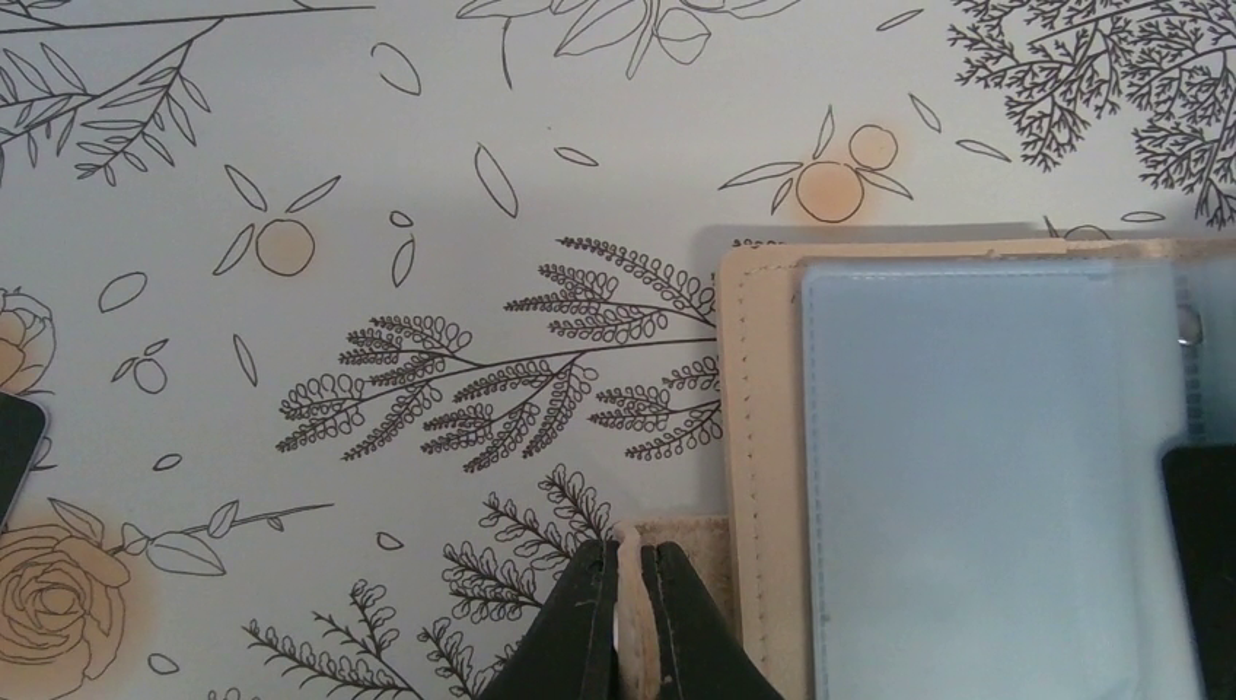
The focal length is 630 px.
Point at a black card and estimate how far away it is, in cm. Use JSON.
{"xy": [1198, 467], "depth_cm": 10.0}
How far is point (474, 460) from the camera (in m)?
0.099
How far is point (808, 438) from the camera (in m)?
0.099
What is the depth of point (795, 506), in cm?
9.9
